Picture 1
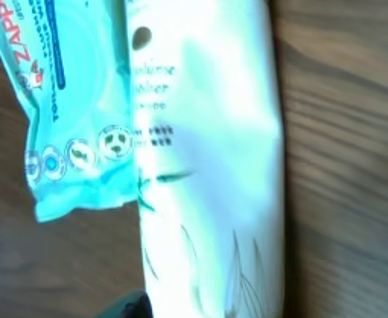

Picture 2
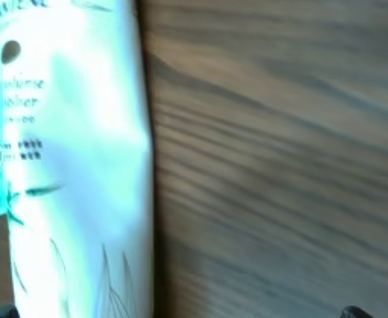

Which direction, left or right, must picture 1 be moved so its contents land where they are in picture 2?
left
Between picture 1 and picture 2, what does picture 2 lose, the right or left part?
left
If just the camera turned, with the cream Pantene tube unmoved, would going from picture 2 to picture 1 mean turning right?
no
